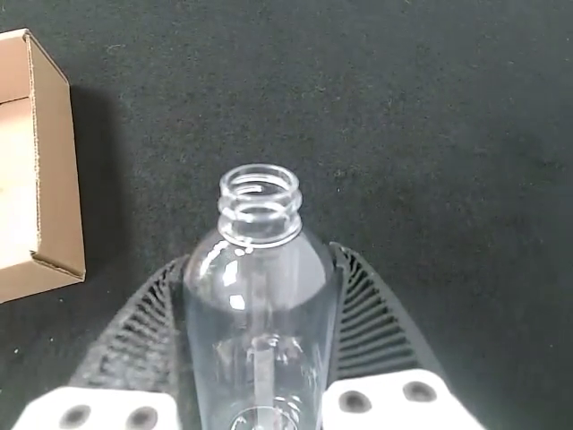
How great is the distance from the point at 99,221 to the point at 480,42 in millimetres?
274

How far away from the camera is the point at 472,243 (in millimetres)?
225

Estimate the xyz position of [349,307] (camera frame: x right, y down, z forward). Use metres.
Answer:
(0.017, 0.024, 0.100)

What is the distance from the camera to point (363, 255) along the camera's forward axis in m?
0.228

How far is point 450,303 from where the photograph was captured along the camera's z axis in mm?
215

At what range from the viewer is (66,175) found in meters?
0.249

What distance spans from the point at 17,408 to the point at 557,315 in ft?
0.946

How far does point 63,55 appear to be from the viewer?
1.008ft

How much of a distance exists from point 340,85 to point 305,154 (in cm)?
5.6

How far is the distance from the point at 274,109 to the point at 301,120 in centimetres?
2.0

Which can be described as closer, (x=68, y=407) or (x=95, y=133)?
(x=68, y=407)

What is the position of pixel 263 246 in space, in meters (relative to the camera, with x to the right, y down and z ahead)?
(-0.005, 0.010, 0.107)

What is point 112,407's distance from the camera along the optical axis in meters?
0.075

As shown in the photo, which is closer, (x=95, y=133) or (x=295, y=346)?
(x=295, y=346)

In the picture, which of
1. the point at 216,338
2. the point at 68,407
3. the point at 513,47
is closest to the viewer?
the point at 68,407

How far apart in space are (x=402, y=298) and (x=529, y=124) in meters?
0.134

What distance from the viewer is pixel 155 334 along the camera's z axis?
0.313 ft

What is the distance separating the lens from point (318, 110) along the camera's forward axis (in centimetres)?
26.6

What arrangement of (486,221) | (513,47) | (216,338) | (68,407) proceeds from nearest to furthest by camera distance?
(68,407), (216,338), (486,221), (513,47)

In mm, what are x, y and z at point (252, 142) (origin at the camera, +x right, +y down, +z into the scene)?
(-18, -43, 262)

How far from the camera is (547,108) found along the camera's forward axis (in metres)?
0.250

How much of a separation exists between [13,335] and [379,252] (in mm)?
214
